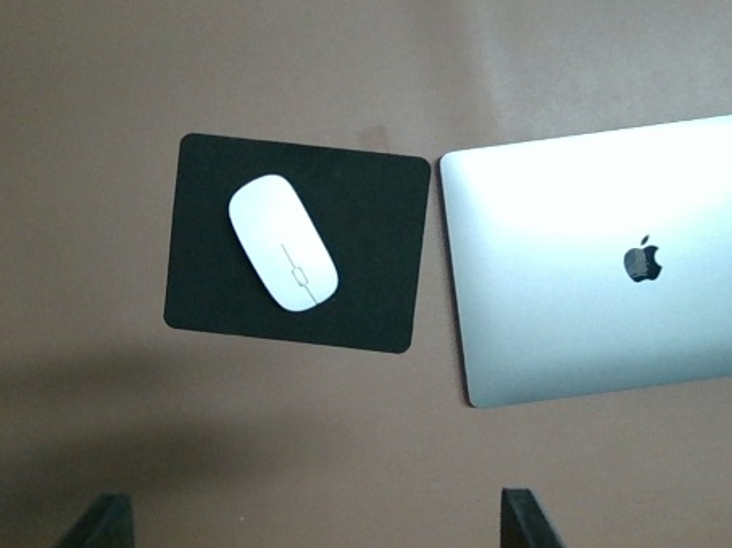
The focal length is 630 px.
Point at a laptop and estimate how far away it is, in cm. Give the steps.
Pixel: (650, 255)
Edge pixels: (624, 129), (657, 384)
Size in the image = √((657 − 624)² + (384 − 129)²) = 257 px
Real size ≈ 21.0 cm
Depth = focal length × real size ÷ size in the image = 630 × 21.0 ÷ 257 = 51.5 cm
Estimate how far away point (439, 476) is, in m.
0.526
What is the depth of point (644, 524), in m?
0.526
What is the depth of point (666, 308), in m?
0.506
